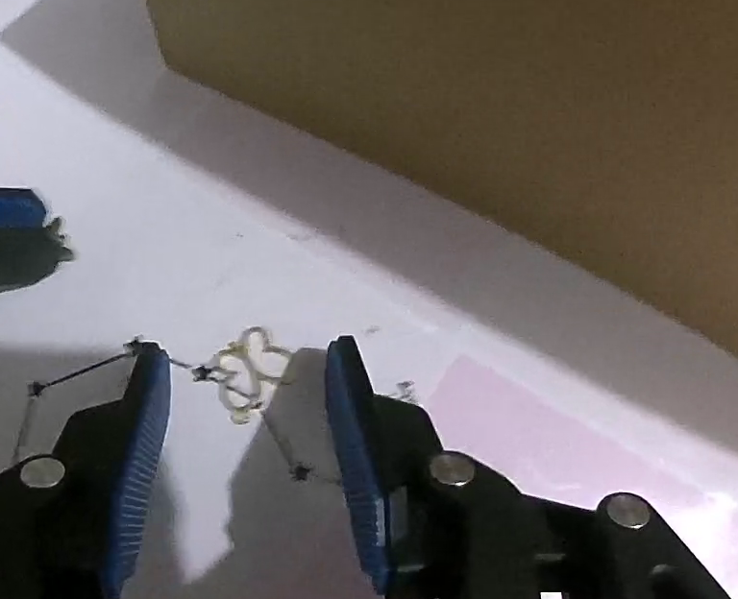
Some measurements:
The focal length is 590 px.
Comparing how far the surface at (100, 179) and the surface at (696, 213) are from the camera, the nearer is the surface at (696, 213).
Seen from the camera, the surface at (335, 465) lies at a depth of 0.12 metres.
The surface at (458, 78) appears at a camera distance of 0.12 metres.
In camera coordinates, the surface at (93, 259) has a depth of 0.14 metres.
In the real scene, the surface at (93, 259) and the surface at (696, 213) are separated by 0.14 metres, point to point.
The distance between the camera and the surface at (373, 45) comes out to 0.12 metres.
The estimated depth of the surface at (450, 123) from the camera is 0.13 metres.
